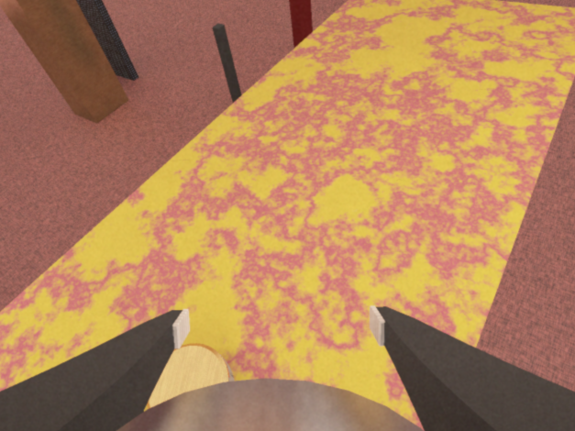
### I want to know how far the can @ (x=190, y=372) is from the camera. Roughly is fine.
About 36 cm.

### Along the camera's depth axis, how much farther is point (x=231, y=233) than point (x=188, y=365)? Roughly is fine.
About 15 cm.

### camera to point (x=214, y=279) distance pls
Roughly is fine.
About 46 cm.

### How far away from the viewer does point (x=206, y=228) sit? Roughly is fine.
About 52 cm.

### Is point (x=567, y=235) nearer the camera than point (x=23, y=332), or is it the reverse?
Point (x=23, y=332).

